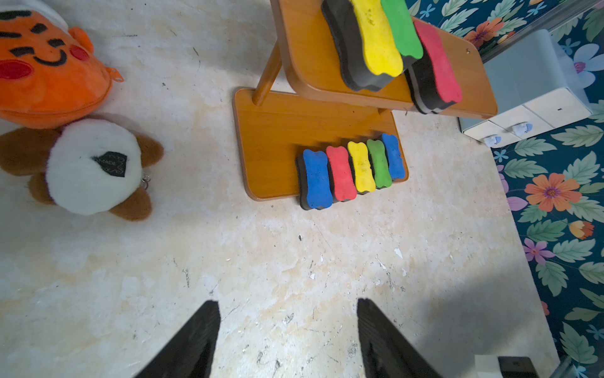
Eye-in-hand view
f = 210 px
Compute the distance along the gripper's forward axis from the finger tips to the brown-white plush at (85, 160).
approximately 91 mm
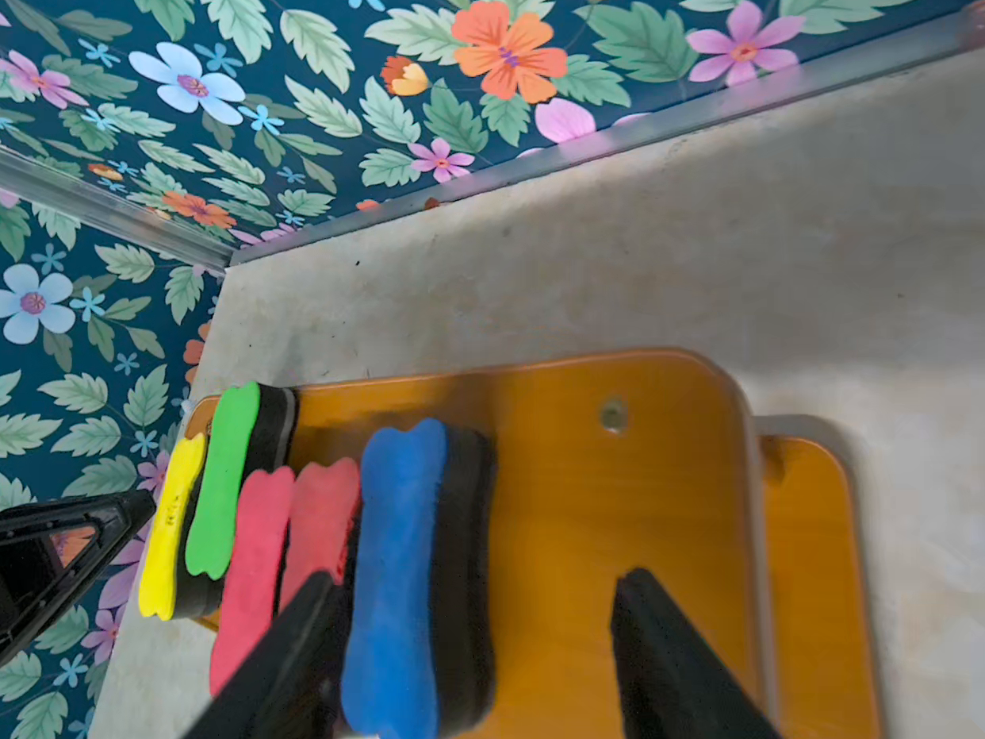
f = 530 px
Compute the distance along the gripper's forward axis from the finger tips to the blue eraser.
approximately 17 mm
